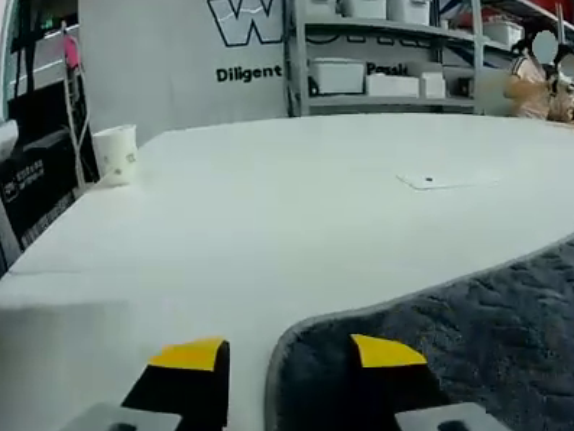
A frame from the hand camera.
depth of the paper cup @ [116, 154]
I'd estimate 39.2 centimeters.

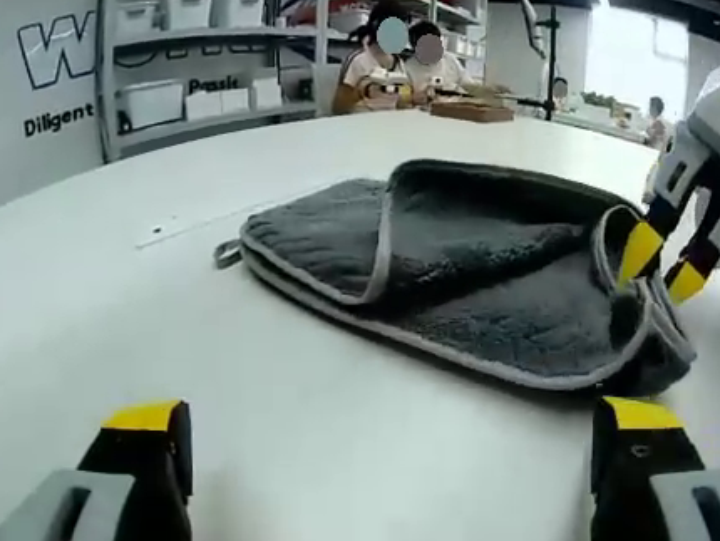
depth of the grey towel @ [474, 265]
I'd estimate 20.6 centimeters.

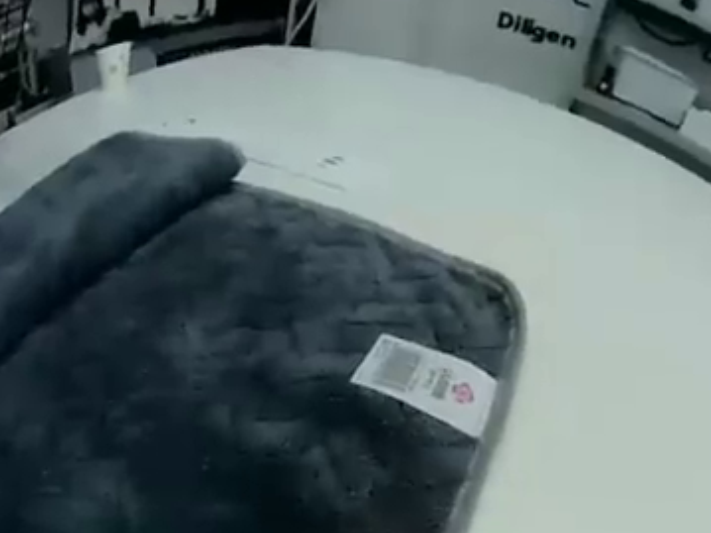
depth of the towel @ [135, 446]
I'd estimate 12.5 centimeters.

